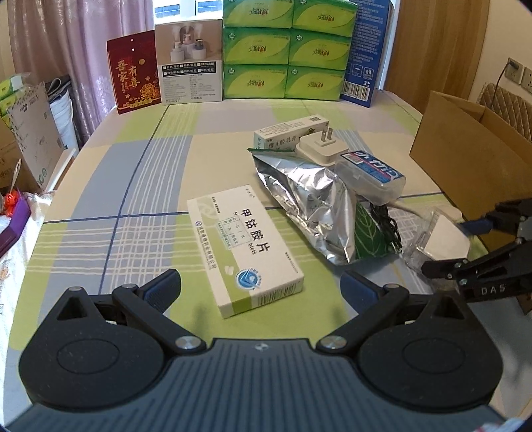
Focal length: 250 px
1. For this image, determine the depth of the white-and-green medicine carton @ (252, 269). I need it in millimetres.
190 mm
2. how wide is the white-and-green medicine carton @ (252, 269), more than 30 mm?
Yes
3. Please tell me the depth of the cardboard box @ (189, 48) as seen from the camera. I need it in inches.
15.1 in
